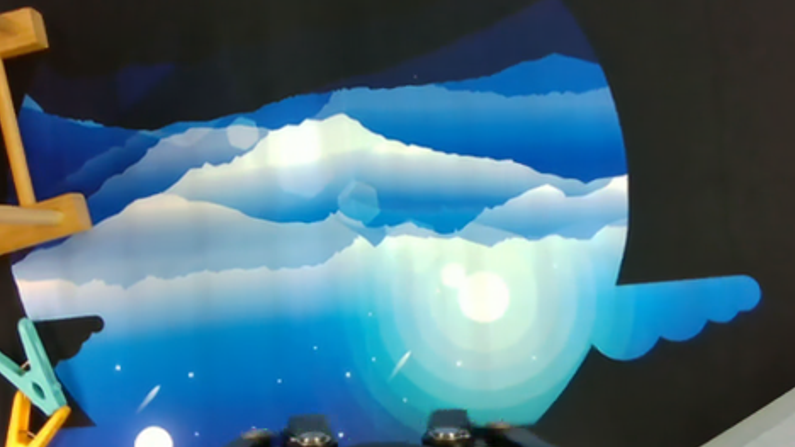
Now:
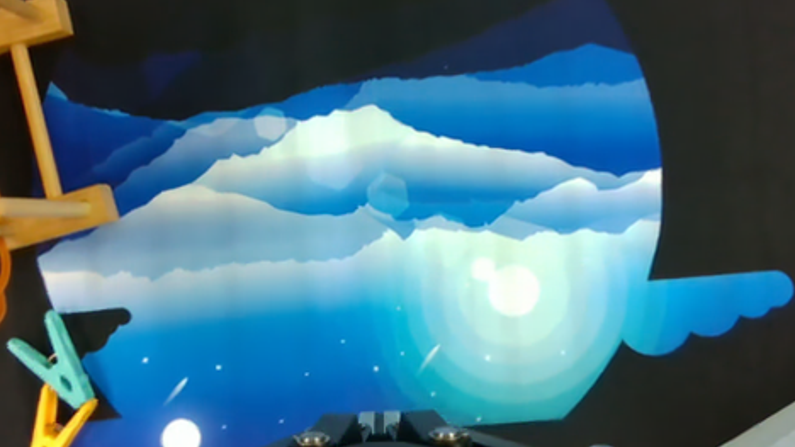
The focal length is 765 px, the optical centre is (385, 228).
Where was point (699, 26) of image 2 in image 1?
[662, 35]
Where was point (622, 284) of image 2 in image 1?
[591, 290]
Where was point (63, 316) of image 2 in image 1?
[36, 324]
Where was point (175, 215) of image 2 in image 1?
[148, 223]
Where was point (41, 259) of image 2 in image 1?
[15, 267]
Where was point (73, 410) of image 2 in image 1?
[46, 417]
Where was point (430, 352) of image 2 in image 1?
[402, 358]
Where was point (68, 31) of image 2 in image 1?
[43, 44]
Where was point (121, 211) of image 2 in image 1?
[94, 220]
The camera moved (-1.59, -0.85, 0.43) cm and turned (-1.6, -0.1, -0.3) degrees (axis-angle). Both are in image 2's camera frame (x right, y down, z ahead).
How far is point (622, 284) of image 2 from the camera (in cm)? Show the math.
Match in image 1: (591, 290)
Lens distortion: small
Without the rotation = (591, 290) rotated by (1.6, 0.1, 0.3) degrees = (592, 270)
Parallax in x = 592 − 622 = -30 px
Pixels from centre = 592 − 385 = 207 px
Depth = (focal length × move right − pixels from centre × move ahead) / parallax = (765 × (-1.59) − 207 × 0.43) / (-30) = (-1216.35 − 89.01) / (-30) = -1305.36 / (-30) = 43.5 cm
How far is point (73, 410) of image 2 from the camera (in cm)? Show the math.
Match in image 1: (46, 417)
Lens distortion: small
Without the rotation = (46, 417) rotated by (1.6, 0.1, 0.3) degrees = (49, 393)
Parallax in x = 49 − 73 = -24 px
Pixels from centre = 49 − 385 = -336 px
Depth = (focal length × move right − pixels from centre × move ahead) / parallax = (765 × (-1.59) − (-336) × 0.43) / (-24) = (-1216.35 − (-144.48)) / (-24) = -1071.87 / (-24) = 44.7 cm
